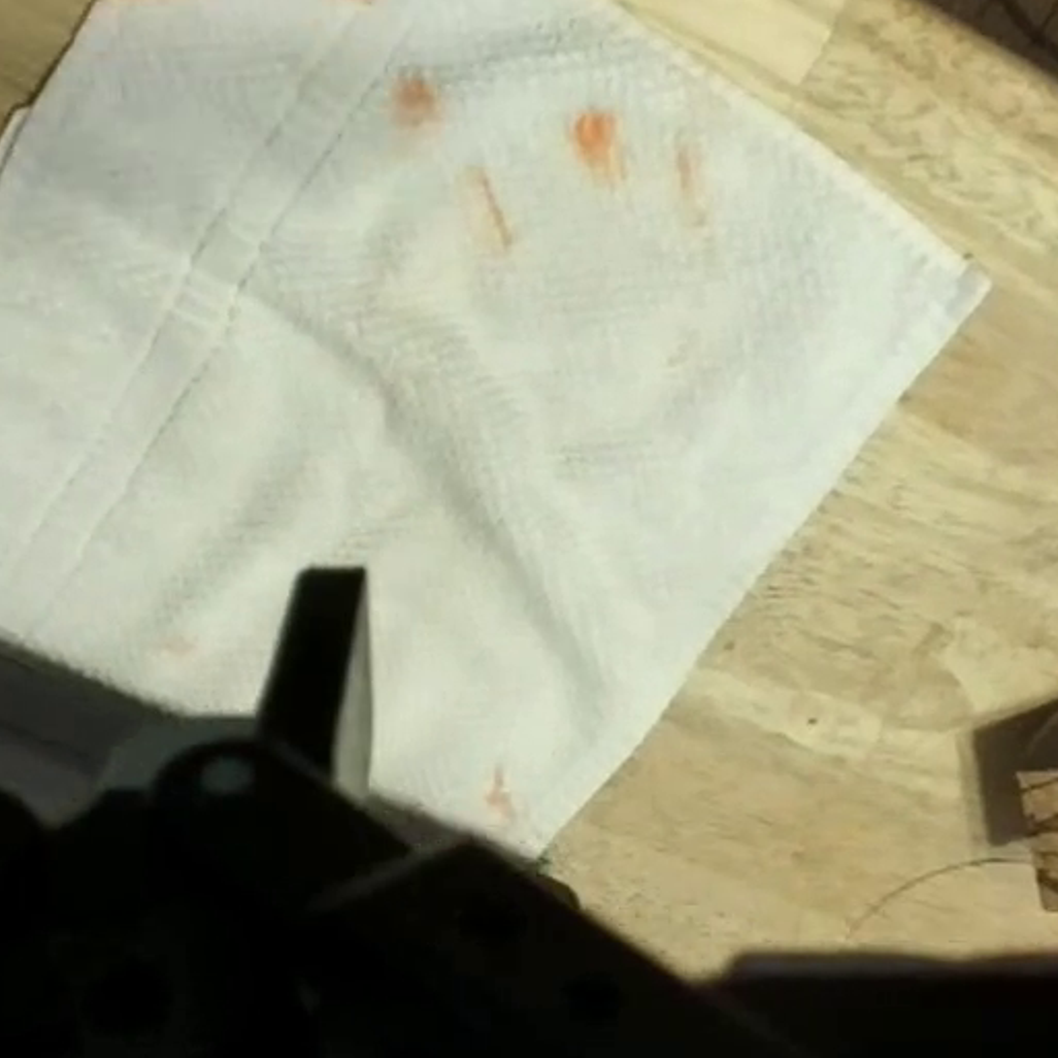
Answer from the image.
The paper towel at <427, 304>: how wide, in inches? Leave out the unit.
11.0
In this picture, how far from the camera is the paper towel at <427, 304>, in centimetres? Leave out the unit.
46.7
